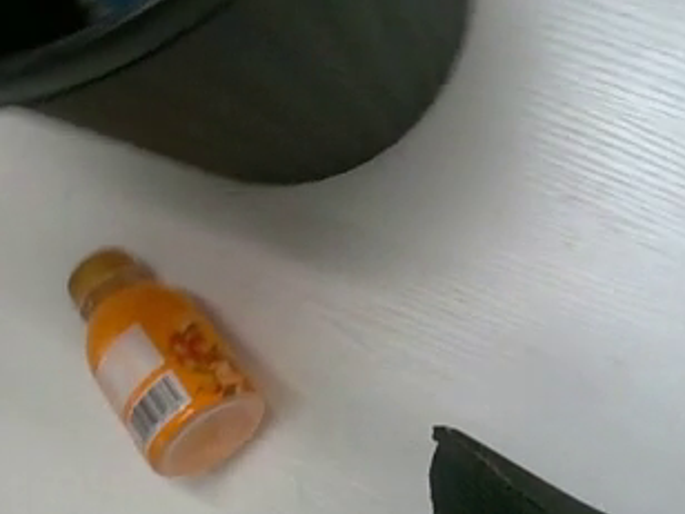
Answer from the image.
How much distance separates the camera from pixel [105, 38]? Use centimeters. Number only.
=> 19.2
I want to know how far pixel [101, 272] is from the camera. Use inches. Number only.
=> 17.2
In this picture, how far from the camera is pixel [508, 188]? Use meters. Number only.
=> 0.432
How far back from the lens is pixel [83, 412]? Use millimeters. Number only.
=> 471
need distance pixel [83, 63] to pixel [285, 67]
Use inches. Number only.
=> 3.3
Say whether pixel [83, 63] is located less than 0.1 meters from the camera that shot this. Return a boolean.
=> False
